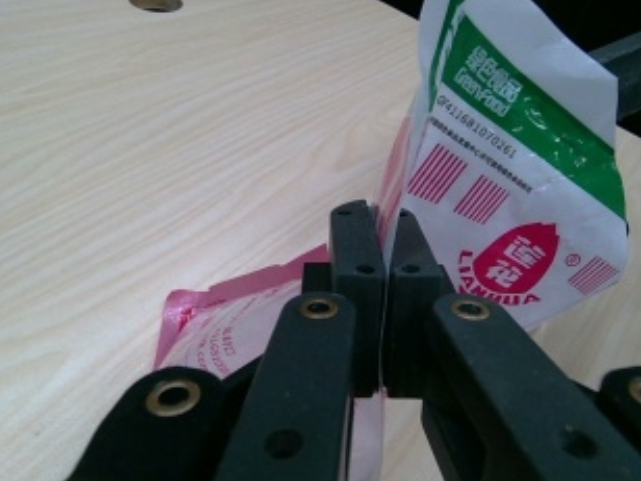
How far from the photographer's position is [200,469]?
0.05 m

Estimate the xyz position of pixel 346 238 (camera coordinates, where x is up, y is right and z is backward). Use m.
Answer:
(0.000, 0.006, -0.096)

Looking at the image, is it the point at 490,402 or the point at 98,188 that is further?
the point at 98,188

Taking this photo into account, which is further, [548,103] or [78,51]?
[78,51]

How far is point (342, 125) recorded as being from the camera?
0.36 meters

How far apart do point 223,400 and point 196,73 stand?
363 mm

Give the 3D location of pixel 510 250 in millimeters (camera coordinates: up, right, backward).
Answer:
(-3, 50, -115)

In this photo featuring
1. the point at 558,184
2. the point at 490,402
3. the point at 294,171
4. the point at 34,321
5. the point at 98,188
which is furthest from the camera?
the point at 294,171

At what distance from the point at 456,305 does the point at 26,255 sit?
0.24 m

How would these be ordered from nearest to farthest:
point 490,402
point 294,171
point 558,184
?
point 490,402 → point 558,184 → point 294,171

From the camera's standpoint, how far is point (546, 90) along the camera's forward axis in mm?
98

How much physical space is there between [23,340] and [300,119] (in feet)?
0.78

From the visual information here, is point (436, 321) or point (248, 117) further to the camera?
point (248, 117)

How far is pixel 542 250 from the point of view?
0.11 metres

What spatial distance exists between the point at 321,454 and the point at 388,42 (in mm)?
505

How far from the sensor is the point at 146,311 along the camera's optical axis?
22.6 centimetres

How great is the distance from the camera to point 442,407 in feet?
0.24

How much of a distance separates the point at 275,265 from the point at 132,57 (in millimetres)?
238

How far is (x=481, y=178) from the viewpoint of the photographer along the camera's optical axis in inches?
4.06

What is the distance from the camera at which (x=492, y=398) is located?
0.05 meters

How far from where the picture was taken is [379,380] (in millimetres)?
86

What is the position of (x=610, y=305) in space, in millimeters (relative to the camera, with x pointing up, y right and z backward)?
(-42, 191, -287)

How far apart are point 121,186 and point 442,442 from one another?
0.845 ft
